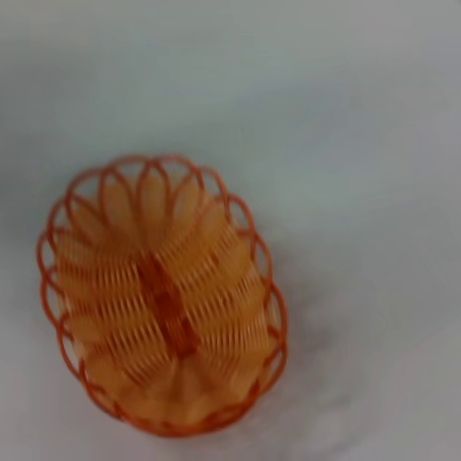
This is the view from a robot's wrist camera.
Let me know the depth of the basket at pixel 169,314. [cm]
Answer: 34.9 cm
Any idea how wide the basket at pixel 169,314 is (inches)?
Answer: 5.2 in
